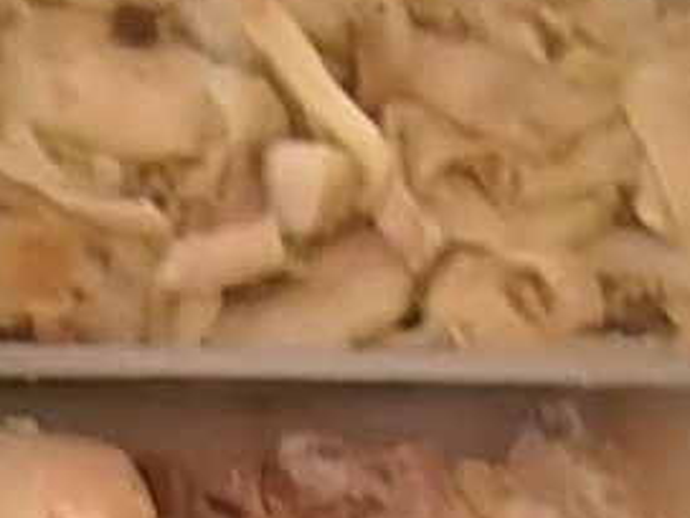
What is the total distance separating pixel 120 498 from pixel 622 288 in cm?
25.2

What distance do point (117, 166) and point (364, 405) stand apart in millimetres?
157

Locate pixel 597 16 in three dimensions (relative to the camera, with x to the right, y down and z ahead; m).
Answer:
(0.121, -0.117, 0.773)

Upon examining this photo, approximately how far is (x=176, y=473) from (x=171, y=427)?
0.041 metres

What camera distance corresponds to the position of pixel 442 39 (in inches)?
29.47

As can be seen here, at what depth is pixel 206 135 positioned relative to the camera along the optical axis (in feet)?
2.278

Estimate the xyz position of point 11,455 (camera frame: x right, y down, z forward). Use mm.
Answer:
(-129, 76, 591)

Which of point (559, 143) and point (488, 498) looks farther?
point (559, 143)

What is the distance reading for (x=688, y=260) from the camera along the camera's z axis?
70.3 centimetres

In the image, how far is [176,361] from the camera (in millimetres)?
612

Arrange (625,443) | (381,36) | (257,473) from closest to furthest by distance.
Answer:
(257,473)
(625,443)
(381,36)

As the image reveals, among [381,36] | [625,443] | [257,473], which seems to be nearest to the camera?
[257,473]

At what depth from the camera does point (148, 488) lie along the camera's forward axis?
579mm

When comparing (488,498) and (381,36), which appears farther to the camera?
(381,36)

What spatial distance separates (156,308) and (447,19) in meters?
0.218

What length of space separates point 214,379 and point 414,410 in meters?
0.085

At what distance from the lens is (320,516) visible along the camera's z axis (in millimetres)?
583

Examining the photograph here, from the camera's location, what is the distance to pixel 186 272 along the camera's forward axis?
635 millimetres

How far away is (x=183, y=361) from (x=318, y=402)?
64 mm

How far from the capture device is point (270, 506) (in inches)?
23.04

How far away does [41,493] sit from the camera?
0.568 metres

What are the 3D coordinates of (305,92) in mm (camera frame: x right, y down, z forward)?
(-17, -72, 682)
